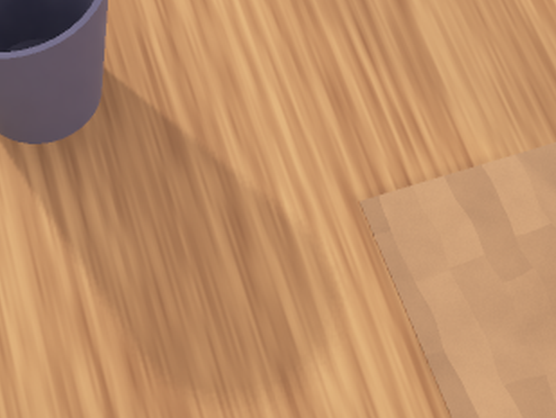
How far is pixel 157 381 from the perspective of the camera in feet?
1.514

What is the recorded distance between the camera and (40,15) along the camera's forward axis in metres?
0.519

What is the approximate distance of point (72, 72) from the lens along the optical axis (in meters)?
0.458

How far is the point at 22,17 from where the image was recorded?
1.701 ft

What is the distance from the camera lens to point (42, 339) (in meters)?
0.467
